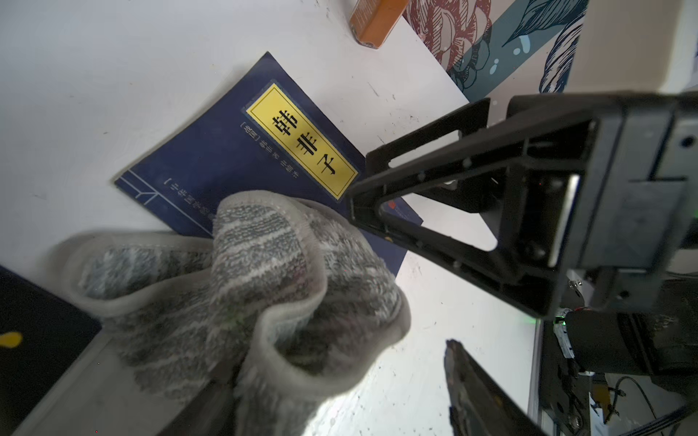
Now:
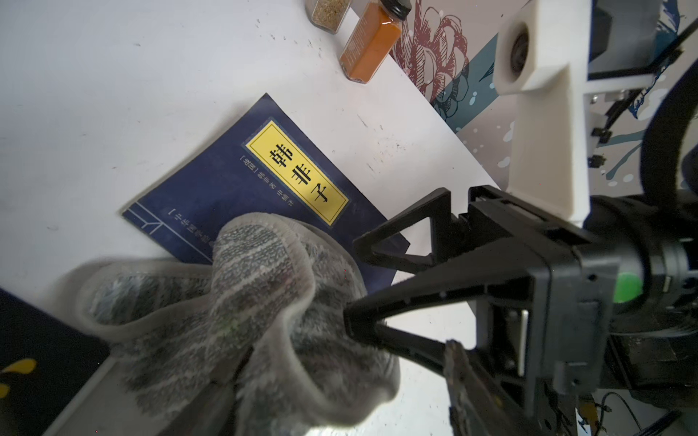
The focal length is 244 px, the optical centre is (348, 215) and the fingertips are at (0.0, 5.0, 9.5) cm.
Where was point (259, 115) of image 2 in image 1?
[260, 77]
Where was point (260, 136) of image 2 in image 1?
[261, 100]
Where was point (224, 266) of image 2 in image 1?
[229, 250]
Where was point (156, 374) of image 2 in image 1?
[155, 351]
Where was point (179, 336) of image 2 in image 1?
[178, 311]
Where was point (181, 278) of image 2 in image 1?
[179, 252]
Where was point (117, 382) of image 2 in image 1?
[113, 357]
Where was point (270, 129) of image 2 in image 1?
[272, 93]
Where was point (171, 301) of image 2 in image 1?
[169, 275]
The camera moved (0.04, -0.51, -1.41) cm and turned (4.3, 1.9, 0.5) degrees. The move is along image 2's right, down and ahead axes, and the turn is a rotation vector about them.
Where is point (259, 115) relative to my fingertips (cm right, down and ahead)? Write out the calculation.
In image 1: (260, 77)
Lens distortion: small, but non-square pixels can throw off triangulation
Estimated depth ≈ 20.0 cm
Right of the camera ≈ -7.2 cm
Down from the camera ≈ -7.7 cm
Offset = (right, down, depth) − fingertips = (-7.2, -7.7, 20.0) − (0.0, 5.0, 9.5) = (-7.2, -12.7, 10.5) cm
Is that point where the fingertips would close? no
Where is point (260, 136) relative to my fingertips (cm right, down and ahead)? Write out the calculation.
In image 1: (261, 100)
Lens distortion: small, but non-square pixels can throw off triangulation
Estimated depth ≈ 19.9 cm
Right of the camera ≈ -7.2 cm
Down from the camera ≈ -6.0 cm
Offset = (right, down, depth) − fingertips = (-7.2, -6.0, 19.9) − (0.0, 5.0, 9.5) = (-7.2, -11.0, 10.4) cm
Is that point where the fingertips would close? no
